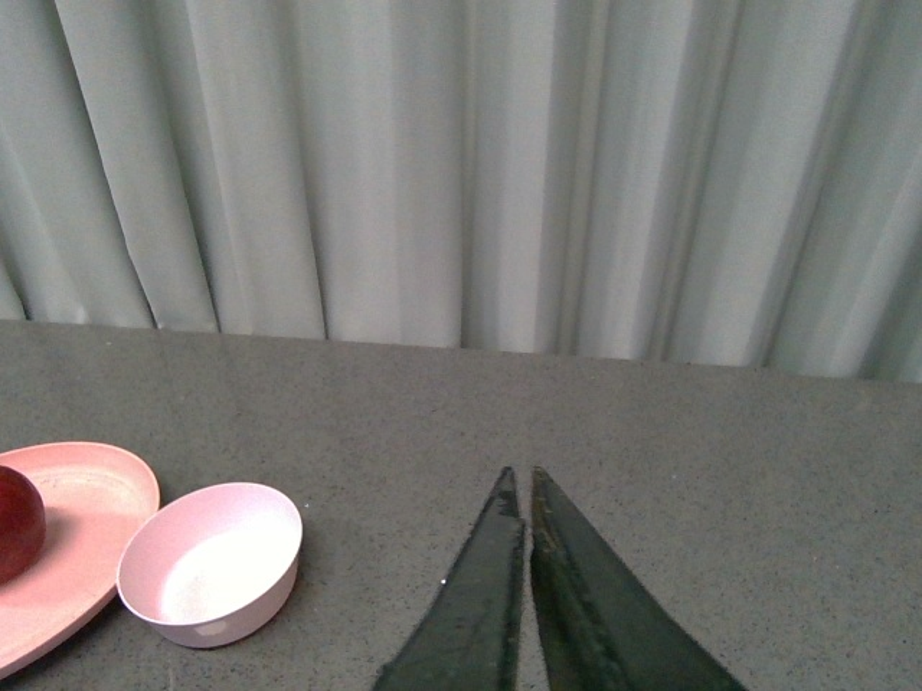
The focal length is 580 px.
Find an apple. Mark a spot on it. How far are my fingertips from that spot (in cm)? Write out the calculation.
Where the fingertips would meet: at (506, 481), depth ≈ 10.0 cm
Apple: at (20, 500), depth ≈ 42.0 cm
Ahead = object depth − fingertip depth = 42.0 − 10.0 = 32.0 cm
Right of the fingertips ≈ -33.4 cm
Down from the fingertips ≈ 8.7 cm
Distance = √(ahead² + right² + down²) = √(32.0² + (-33.4)² + 8.7²) = 47.1 cm
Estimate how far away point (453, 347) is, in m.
0.733
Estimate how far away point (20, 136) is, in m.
0.620
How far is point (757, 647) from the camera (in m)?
0.384
